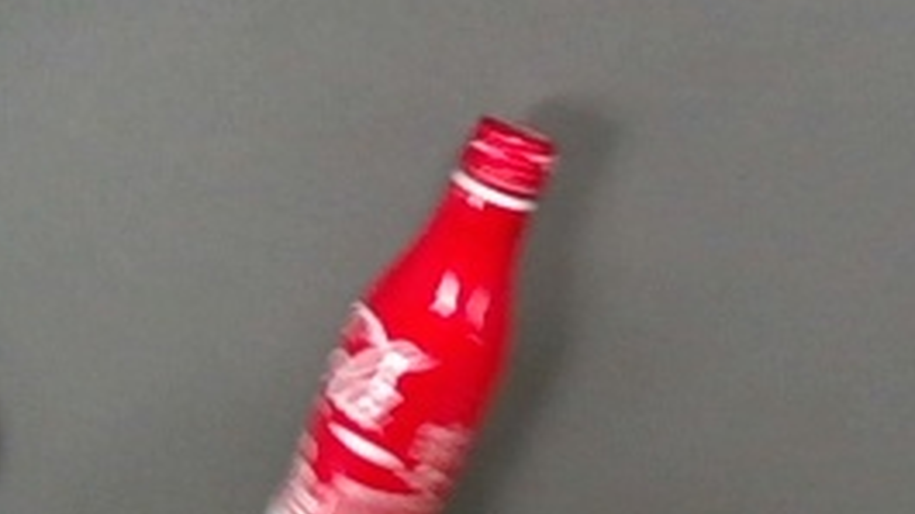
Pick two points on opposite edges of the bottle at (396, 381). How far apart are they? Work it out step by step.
Actual span: about 4.8 cm
Endpoints: (336, 356), (479, 417)
Span in the image = sqrt((479 - 336)^2 + (417 - 356)^2) = 155 px
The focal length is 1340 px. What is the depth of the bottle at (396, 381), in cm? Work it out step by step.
Distance from the camera = focal length * actual span / span in the image = 1340 * 4.8 / 155 = 41.5 cm
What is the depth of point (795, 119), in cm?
43.7
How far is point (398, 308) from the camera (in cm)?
40.5
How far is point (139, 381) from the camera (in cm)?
46.1
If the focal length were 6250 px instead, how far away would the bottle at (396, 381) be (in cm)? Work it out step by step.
Distance from the camera = focal length * actual span / span in the image = 6250 * 4.8 / 155 = 193.5 cm
